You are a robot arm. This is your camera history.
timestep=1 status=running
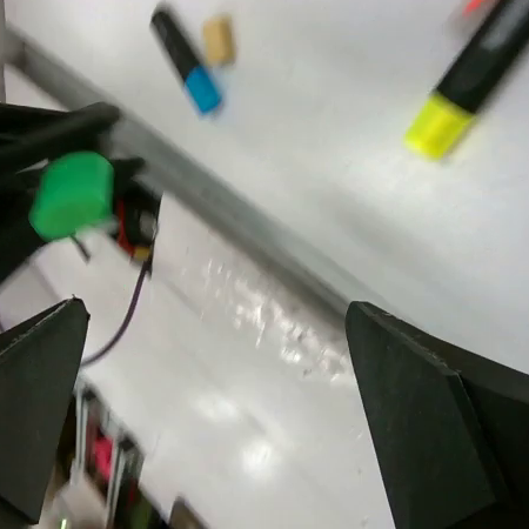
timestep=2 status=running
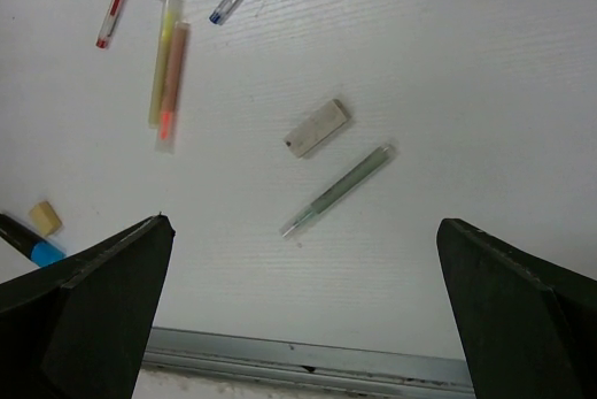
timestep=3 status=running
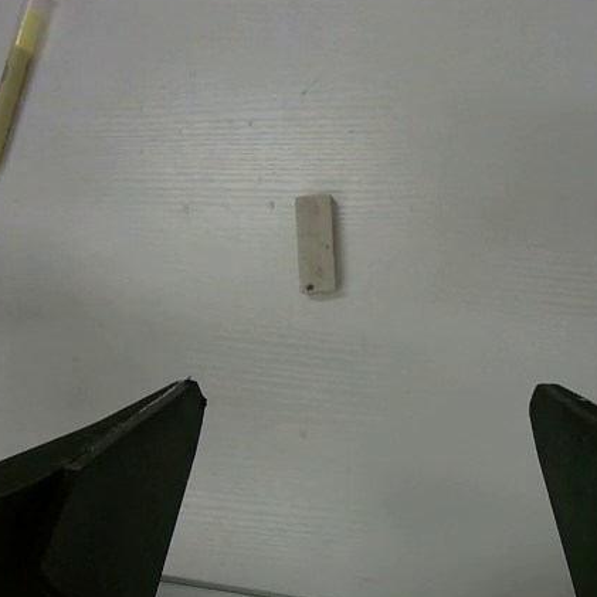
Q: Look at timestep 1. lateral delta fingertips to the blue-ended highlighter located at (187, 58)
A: 24 mm left
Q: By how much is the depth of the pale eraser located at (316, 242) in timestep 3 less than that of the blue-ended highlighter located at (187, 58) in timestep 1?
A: 89 mm
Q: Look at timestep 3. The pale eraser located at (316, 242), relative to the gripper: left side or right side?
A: left
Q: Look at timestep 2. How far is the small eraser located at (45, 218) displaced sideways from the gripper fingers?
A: 277 mm left
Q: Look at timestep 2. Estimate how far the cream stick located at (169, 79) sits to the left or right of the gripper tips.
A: 119 mm left
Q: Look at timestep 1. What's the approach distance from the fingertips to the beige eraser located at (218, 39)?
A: about 284 mm
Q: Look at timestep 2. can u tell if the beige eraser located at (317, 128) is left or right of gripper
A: right
